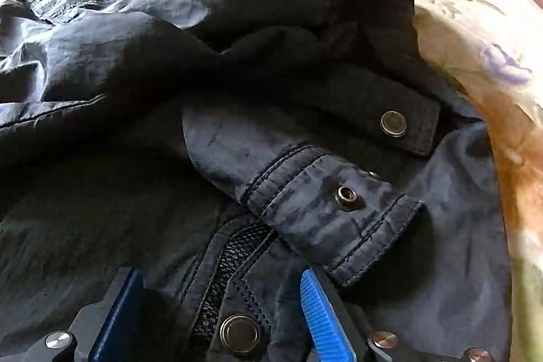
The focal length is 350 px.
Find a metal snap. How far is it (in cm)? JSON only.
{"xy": [240, 333], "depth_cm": 10.8}
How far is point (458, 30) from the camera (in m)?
0.304
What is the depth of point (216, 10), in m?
0.139
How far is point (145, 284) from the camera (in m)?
0.118
